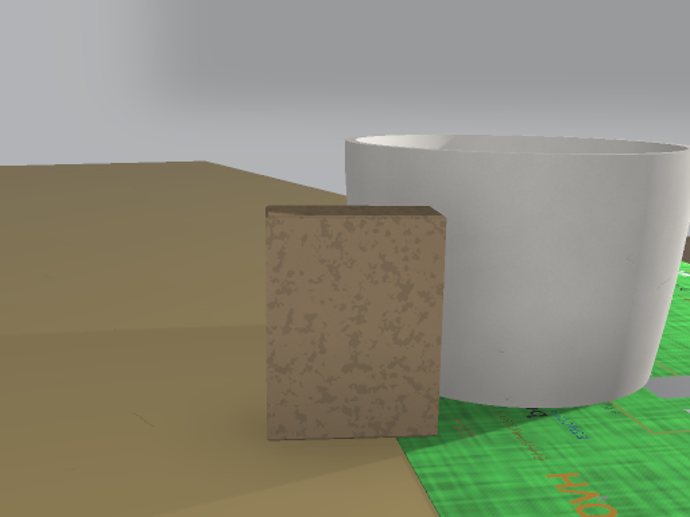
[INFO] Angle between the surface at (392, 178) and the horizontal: 88 deg
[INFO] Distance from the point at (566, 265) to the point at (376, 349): 7.2 cm
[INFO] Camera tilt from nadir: 78 deg
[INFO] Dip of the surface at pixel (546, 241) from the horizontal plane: 85 deg
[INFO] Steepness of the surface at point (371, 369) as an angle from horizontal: 90 deg
